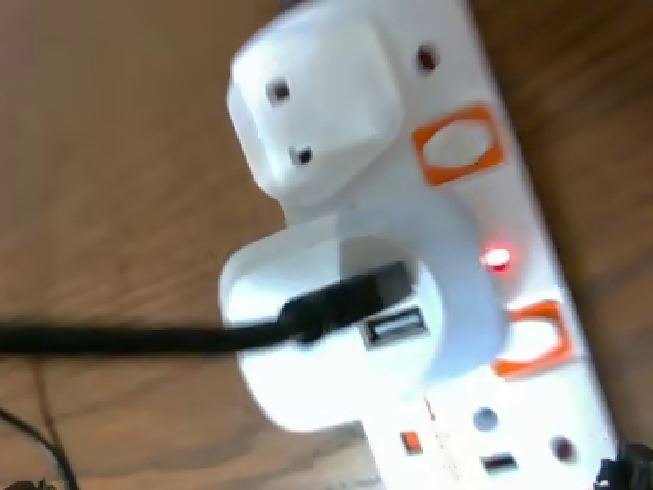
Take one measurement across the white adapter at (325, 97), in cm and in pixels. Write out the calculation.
True span ≈ 4.6 cm
Opposite edges: (238, 132), (393, 71)
Span in the image = √((393 - 238)² + (132 - 71)²) = 167 px
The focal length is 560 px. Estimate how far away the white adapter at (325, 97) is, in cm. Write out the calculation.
Distance from the camera = focal length · true span / span in the image = 560 · 4.6 / 167 = 15.4 cm
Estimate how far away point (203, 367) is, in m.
0.214
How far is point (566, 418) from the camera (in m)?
0.148
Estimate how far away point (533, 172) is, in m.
0.160
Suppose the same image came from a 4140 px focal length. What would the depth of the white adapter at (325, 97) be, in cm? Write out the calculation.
Distance from the camera = focal length · true span / span in the image = 4140 · 4.6 / 167 = 114.0 cm
